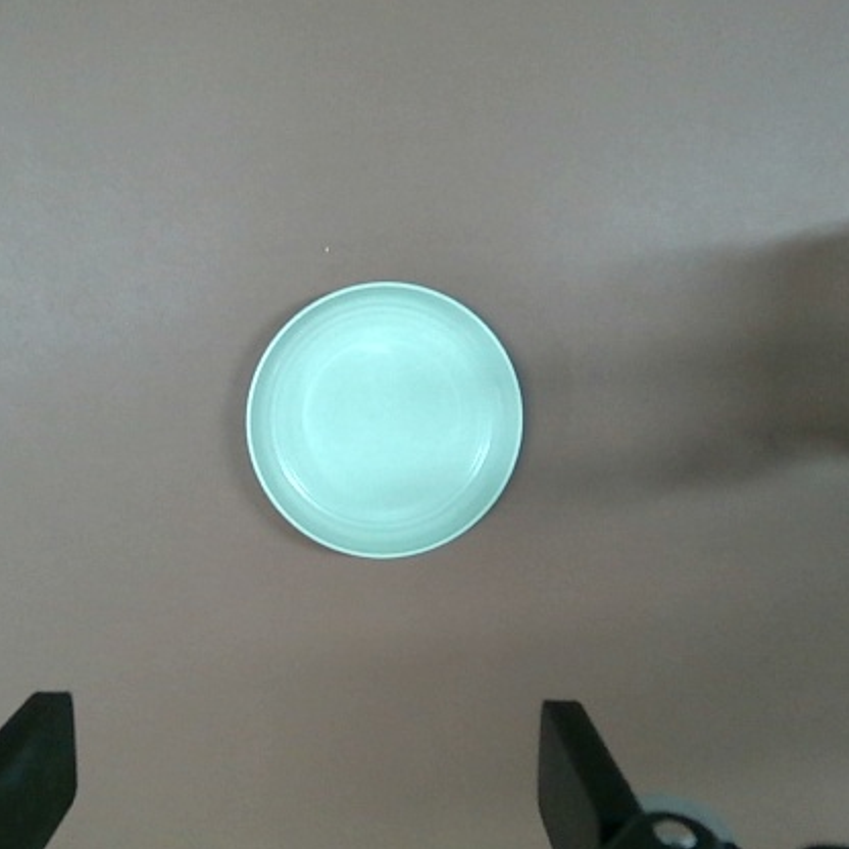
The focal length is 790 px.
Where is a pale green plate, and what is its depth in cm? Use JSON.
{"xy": [384, 407], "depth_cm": 54.4}
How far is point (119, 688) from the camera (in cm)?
57.5
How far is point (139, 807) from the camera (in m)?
0.589
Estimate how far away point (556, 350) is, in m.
0.541
